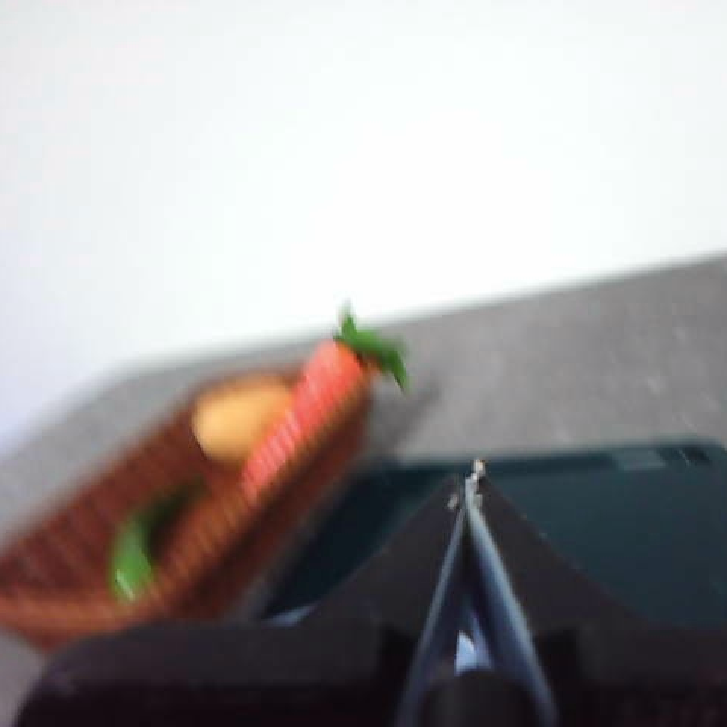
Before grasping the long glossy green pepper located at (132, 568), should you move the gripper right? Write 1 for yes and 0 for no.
0
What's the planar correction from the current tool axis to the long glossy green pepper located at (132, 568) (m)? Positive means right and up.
-0.213, -0.209
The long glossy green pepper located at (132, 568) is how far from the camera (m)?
0.437
